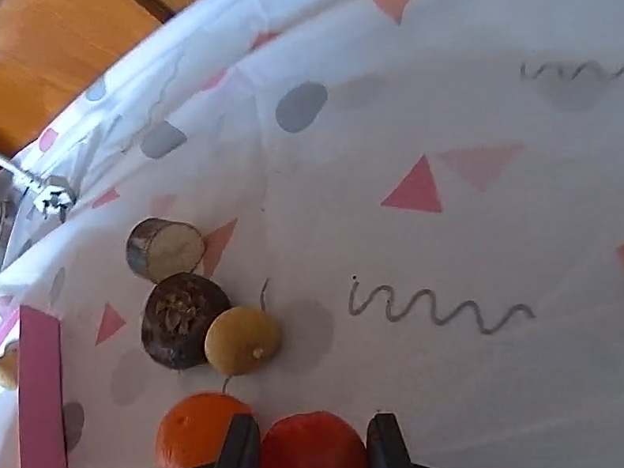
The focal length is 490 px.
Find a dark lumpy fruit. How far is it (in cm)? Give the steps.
Location: (184, 304)
Endpoints: (160, 363), (201, 277)
Apparent size = √((201 - 160)² + (363 - 277)²) = 95 px
Actual size ≈ 4.1 cm
Distance from the camera = focal length · actual size / apparent size = 490 · 4.1 / 95 = 21.1 cm
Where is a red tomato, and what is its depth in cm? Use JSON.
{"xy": [311, 454], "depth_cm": 11.8}
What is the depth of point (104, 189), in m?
0.304
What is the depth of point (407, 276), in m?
0.171
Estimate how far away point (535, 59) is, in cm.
17.0
